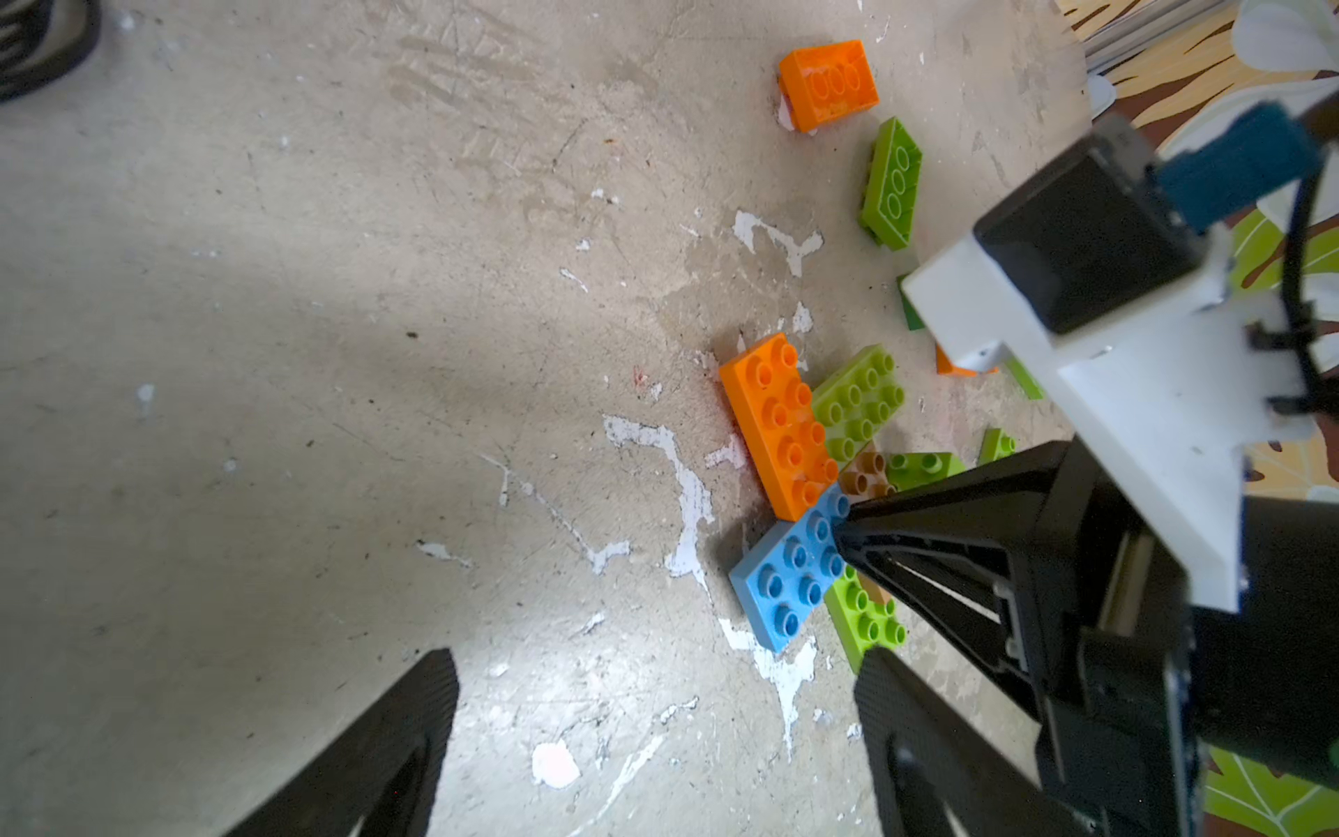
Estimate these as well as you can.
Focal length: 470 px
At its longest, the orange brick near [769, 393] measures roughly 0.064 m.
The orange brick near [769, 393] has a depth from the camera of 0.181 m.
